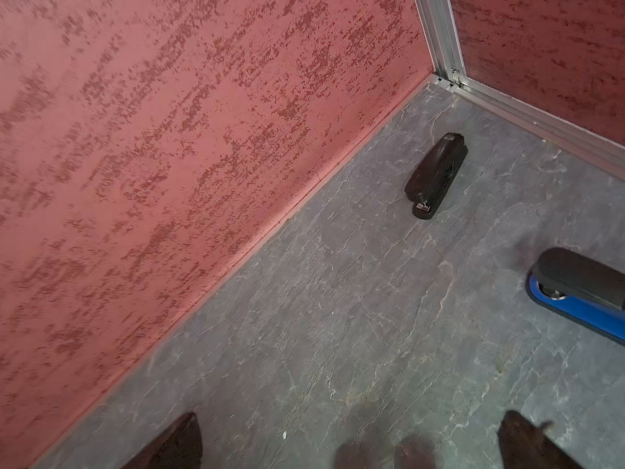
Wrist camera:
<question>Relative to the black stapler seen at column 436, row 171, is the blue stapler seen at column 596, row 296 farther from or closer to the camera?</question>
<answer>closer</answer>
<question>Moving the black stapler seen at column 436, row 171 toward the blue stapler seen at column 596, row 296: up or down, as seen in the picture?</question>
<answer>down</answer>
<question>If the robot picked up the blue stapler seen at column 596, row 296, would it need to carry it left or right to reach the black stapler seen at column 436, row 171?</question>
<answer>left</answer>
